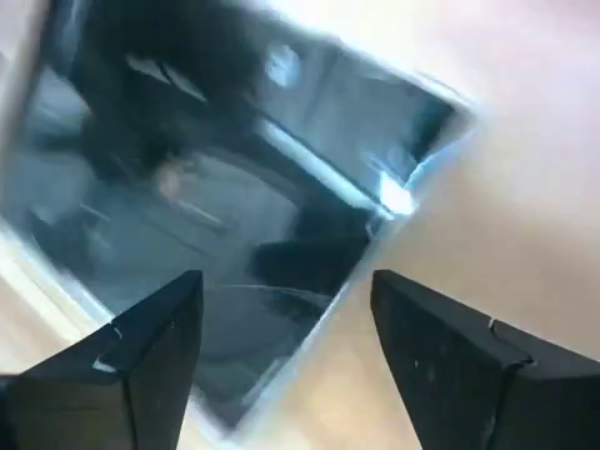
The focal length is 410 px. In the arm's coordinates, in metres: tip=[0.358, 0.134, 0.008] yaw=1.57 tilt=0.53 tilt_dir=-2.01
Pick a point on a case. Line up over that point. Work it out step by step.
Case: at (223, 199)
Going straight down, the gripper lands at: (317, 280)
Gap right in the image ≈ -0.034 m
Gap up in the image ≈ 0.023 m
Image right, in the arm's axes = (cos(yaw), sin(yaw)) = (cos(1.57), sin(1.57)) = (0.001, 1.000)
Image up, in the arm's axes = (-sin(yaw), cos(yaw)) = (-1.000, 0.001)
Move = gap right × image right + gap up × image up = -0.034 × (0.001, 1.000) + 0.023 × (-1.000, 0.001) = (-0.023, -0.034) m
New position = tip + move = (0.358, 0.134) + (-0.023, -0.034) = (0.335, 0.100) m
Length of the move = √((-0.023)² + (-0.034)²) = 0.041 m
Lined up before the move (within 0.02 m)? 0.041 ≥ 0.02, so no
